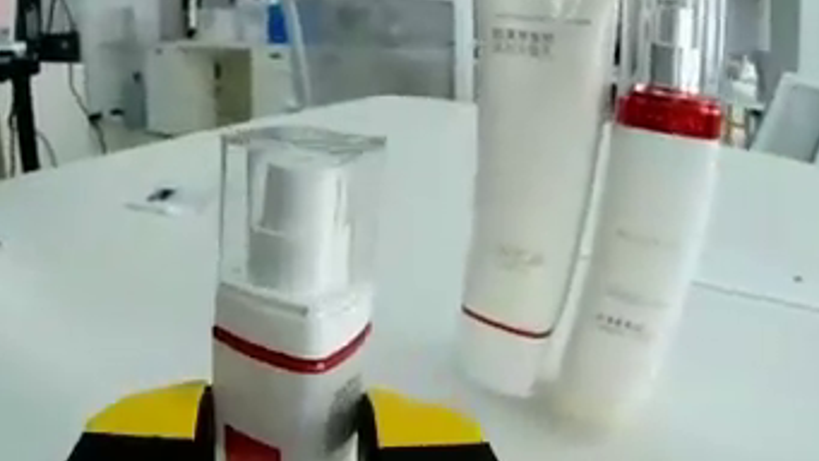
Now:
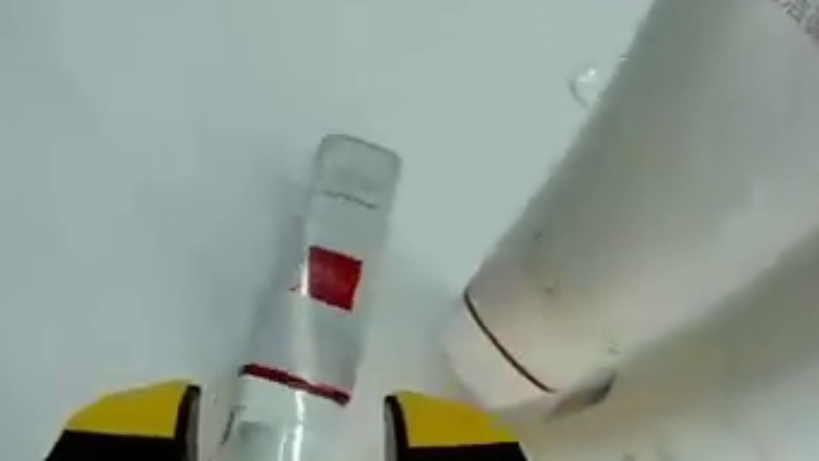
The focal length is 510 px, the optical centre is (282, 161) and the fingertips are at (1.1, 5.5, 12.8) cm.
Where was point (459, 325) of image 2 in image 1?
[468, 337]
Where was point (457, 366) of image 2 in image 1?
[471, 372]
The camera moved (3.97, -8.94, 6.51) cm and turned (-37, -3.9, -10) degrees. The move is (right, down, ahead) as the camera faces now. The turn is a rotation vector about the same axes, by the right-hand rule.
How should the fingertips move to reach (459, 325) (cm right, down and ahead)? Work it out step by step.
In image 1: (468, 337)
Lens distortion: large, but it mostly cancels out here
With the camera's turn undone = (468, 337) rotated by (37, 3.9, 10) degrees = (499, 31)
Shift in y = 31 - 325 = -294 px
Pixels from centre = 31 - 161 = -130 px
Depth = (focal length * move down - pixels from centre * move ahead) / shift = (510 * (-8.94) - (-130) * 6.51) / (-294) = (-4559.4 - (-846.3)) / (-294) = -3713.1 / (-294) = 12.6 cm
Right of the camera ≈ 4.8 cm
Down from the camera ≈ 4.4 cm
Offset = (right, down, depth) - fingertips = (4.8, 4.4, 12.6) - (1.1, 5.5, 12.8) = (3.7, -1.1, -0.2) cm
Between the fingers? maybe
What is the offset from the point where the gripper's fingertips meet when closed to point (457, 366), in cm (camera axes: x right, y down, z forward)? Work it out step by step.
In image 1: (471, 372)
Lens distortion: large, but it mostly cancels out here
With the camera's turn undone = (471, 372) rotated by (37, 3.9, 10) degrees = (489, 63)
Shift in y = 63 - 366 = -303 px
Pixels from centre = 63 - 161 = -98 px
Depth = (focal length * move down - pixels from centre * move ahead) / shift = (510 * (-8.94) - (-98) * 6.51) / (-303) = (-4559.4 - (-637.98)) / (-303) = -3921.42 / (-303) = 12.9 cm
Right of the camera ≈ 4.9 cm
Down from the camera ≈ 5.7 cm
Offset = (right, down, depth) - fingertips = (4.9, 5.7, 12.9) - (1.1, 5.5, 12.8) = (3.8, 0.2, 0.1) cm
Between the fingers? maybe
